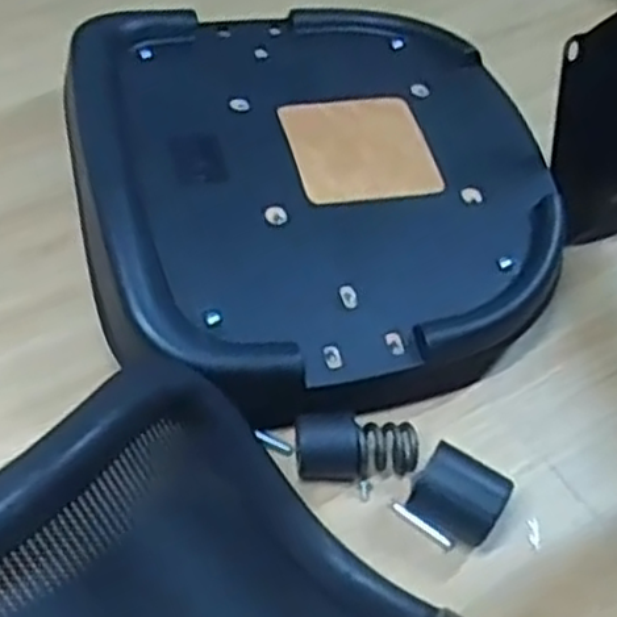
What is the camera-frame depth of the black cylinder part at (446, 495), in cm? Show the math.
Edges: (482, 463), (428, 537)
Physical span across the view ≈ 6.8 cm
Apparent span = √((482 − 428)² + (537 − 463)²) = 92 px
Focal length ≈ 910 px
Depth = focal length × physical span / apparent span = 910 × 6.8 / 92 = 67.3 cm
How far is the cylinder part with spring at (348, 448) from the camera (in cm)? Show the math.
Edges: (293, 449), (419, 449)
Physical span across the view ≈ 9.6 cm
Apparent span = 419 − 293 = 126 px
Depth = focal length × physical span / apparent span = 910 × 9.6 / 126 = 69.3 cm
